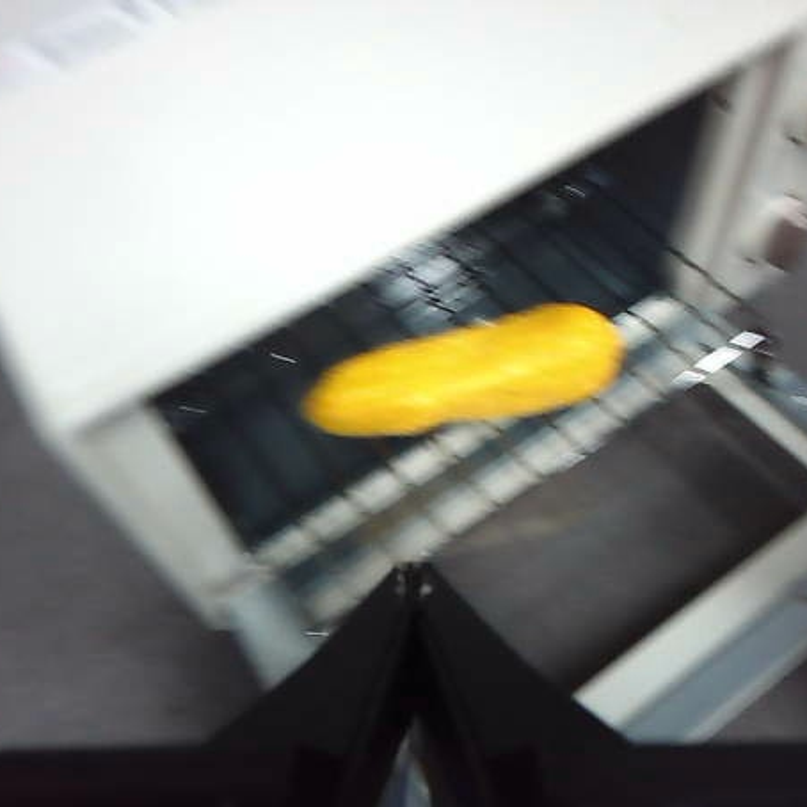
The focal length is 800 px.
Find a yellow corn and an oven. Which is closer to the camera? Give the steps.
Yellow corn: pixel (539, 359), depth ≈ 34.0 cm
Oven: pixel (196, 203), depth ≈ 28.1 cm
Comparison: 28.1 < 34.0
Closer to the camera: oven
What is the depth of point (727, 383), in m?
0.455
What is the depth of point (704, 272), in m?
0.409
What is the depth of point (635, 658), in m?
0.340
